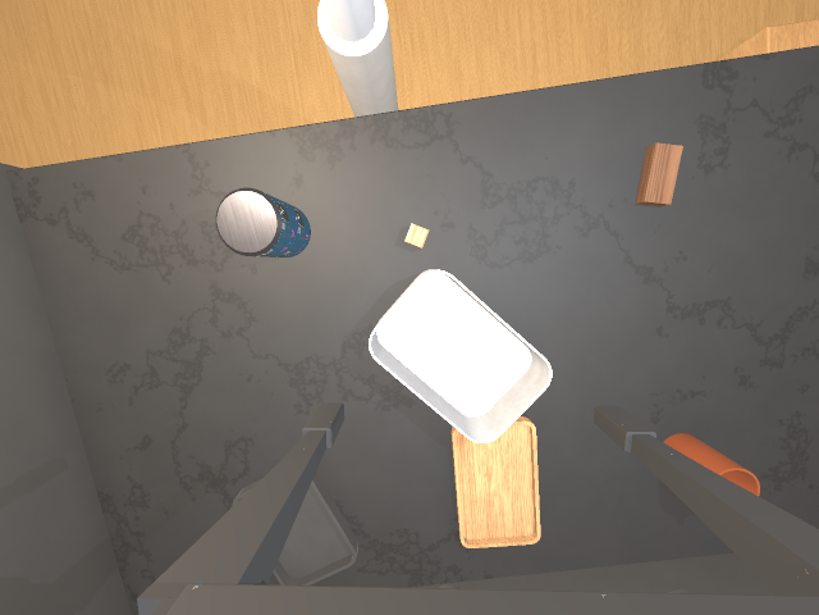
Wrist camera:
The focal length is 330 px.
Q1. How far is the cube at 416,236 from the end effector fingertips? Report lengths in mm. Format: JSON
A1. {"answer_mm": 336}

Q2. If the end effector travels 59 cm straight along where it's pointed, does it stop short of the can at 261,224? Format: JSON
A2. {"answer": false}

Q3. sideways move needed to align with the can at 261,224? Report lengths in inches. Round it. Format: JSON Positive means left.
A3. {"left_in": 8}

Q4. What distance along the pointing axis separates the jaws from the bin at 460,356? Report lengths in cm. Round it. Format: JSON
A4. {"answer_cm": 34}

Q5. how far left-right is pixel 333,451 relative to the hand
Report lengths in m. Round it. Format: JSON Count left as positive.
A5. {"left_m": 0.15}

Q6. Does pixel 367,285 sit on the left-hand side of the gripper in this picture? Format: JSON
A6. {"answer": true}

